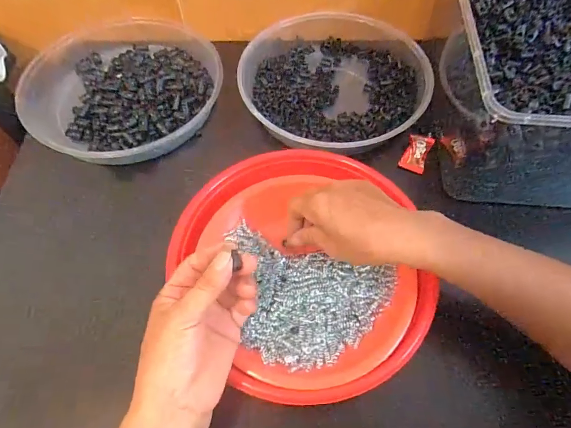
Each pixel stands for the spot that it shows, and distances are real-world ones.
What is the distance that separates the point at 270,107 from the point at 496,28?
261 mm

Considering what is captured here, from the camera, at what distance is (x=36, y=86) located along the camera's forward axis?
0.447m

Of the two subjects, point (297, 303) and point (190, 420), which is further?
point (297, 303)

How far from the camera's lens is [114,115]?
1.417 feet

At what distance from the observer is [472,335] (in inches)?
14.37

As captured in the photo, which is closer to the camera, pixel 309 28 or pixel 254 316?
pixel 254 316

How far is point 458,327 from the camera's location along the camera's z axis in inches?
14.77

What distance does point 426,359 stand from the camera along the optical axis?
1.304 feet

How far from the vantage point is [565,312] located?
11.65 inches

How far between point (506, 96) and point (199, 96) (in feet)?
1.114

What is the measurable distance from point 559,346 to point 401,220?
0.168 meters

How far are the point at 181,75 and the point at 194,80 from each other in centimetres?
1.7

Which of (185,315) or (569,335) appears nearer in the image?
(185,315)

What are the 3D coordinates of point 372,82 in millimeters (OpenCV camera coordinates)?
(111, -167, 470)

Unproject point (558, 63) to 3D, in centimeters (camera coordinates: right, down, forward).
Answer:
(29.7, -16.3, 40.3)

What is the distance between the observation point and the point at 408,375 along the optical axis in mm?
407

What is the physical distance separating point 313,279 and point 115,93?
1.066 feet

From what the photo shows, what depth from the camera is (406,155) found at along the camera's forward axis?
1.389 feet

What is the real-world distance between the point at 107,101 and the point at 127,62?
0.085 meters

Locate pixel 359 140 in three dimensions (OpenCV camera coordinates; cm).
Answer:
(8.3, -8.1, 41.1)

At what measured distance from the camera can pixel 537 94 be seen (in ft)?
1.103

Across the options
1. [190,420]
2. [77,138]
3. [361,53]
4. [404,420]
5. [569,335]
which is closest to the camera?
[190,420]

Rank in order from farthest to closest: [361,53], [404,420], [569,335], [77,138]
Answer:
[361,53]
[77,138]
[404,420]
[569,335]
